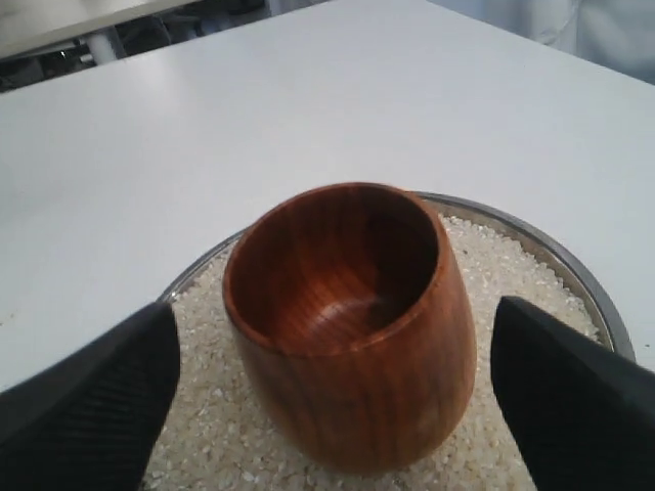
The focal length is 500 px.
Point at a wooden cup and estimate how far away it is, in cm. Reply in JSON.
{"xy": [346, 301], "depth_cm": 19.9}
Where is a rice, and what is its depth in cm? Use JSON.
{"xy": [219, 444], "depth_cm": 19.9}
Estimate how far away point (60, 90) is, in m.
0.745
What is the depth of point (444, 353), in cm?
13.6
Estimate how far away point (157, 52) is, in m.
0.816
